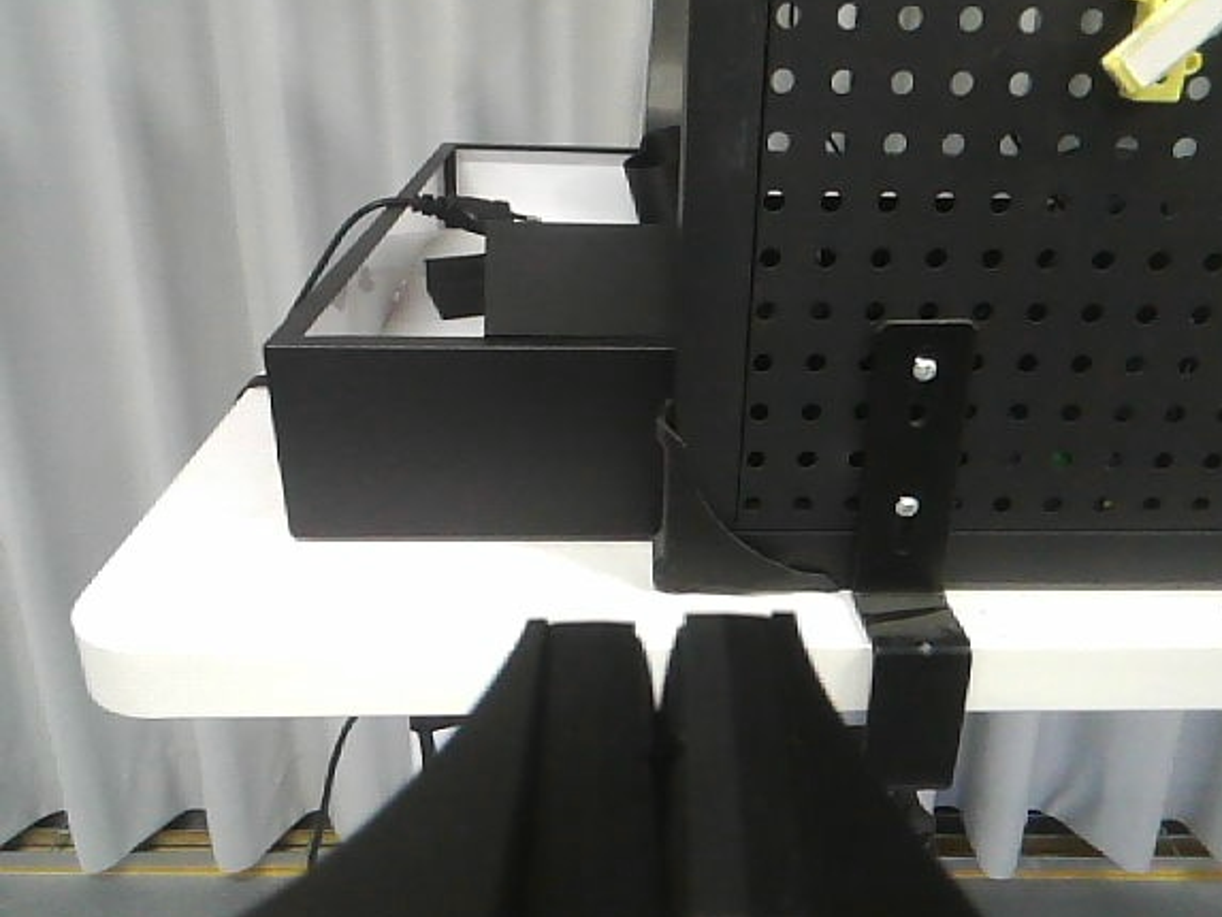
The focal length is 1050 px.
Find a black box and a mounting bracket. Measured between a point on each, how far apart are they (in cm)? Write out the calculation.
Black box: at (480, 412), depth ≈ 35.2 cm
Mounting bracket: at (920, 468), depth ≈ 32.8 cm
Offset across the image ≈ 14.2 cm
Depth offset = 35.2 - 32.8 = 2.4 cm
Distance = √(offset across the image² + depth offset²) = √(14.2² + 2.4²) = 14.4 cm
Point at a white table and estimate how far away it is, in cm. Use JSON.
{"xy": [320, 596], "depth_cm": 34.3}
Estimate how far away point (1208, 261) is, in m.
0.308
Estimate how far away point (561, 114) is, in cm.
100.8
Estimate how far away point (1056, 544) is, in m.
0.346
